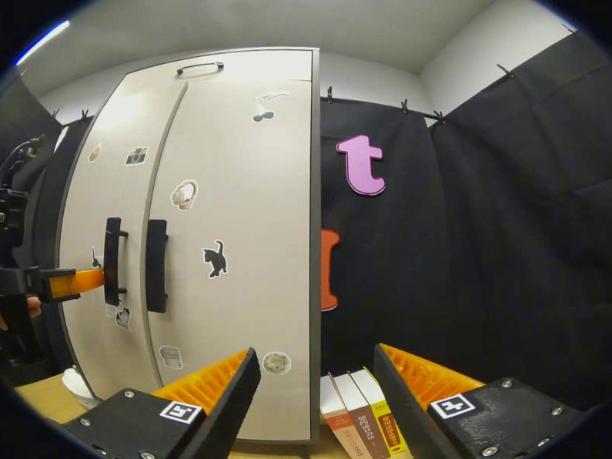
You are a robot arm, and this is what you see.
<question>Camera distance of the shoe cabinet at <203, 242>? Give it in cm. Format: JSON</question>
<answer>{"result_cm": 33.1}</answer>
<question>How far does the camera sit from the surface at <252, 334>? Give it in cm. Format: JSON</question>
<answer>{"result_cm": 31.4}</answer>
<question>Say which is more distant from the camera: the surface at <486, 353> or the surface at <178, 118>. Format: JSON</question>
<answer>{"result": "surface at <486, 353>"}</answer>
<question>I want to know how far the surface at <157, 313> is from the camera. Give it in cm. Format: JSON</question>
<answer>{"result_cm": 30.3}</answer>
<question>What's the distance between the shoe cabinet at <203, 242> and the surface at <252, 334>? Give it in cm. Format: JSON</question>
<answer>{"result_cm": 16.5}</answer>
